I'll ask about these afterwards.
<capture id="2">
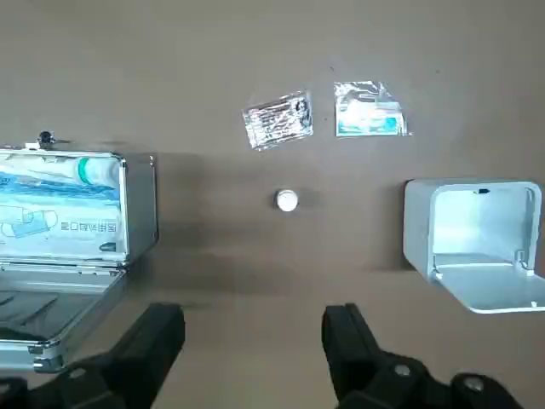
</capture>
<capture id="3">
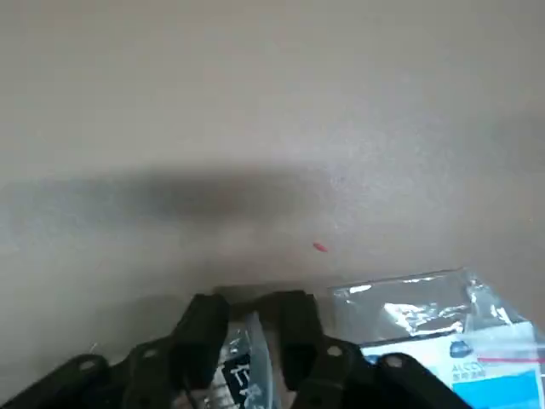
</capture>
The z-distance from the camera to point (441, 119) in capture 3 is 17 centimeters.
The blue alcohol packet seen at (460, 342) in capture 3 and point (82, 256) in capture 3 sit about 21 centimeters from each other.
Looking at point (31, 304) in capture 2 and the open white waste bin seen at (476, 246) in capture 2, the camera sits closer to point (31, 304) in capture 2.
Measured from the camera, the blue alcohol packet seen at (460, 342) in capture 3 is 17 centimeters away.
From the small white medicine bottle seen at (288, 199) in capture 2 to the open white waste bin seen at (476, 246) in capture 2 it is 34 centimeters.
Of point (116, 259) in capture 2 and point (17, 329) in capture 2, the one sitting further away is point (116, 259) in capture 2.
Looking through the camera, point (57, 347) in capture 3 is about 17 centimeters away.
